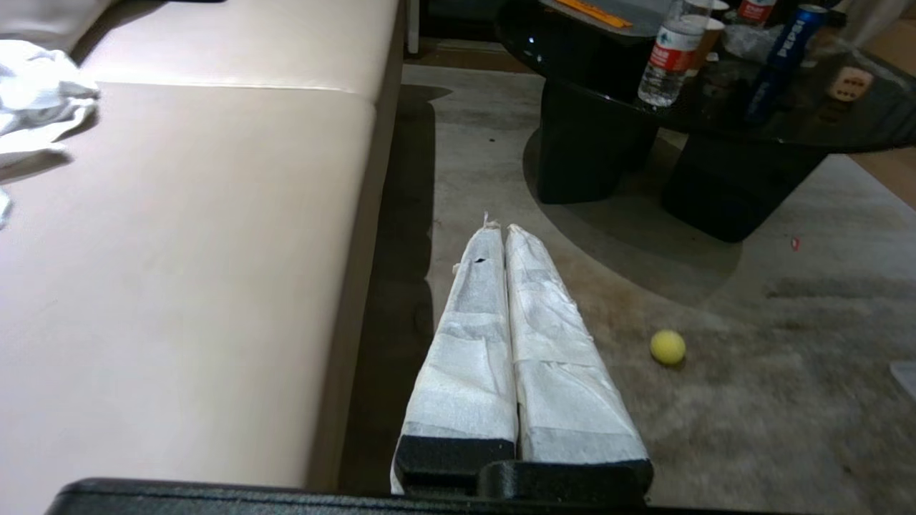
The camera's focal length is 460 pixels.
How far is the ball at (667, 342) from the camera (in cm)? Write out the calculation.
True size ≈ 7.5 cm
Endpoints: (667, 329), (667, 367)
Apparent size = 367 - 329 = 38 px
Depth = focal length · true size / apparent size = 460 · 7.5 / 38 = 90.8 cm
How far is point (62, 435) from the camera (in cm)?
31.2
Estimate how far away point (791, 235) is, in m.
1.299
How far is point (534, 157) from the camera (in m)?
1.480
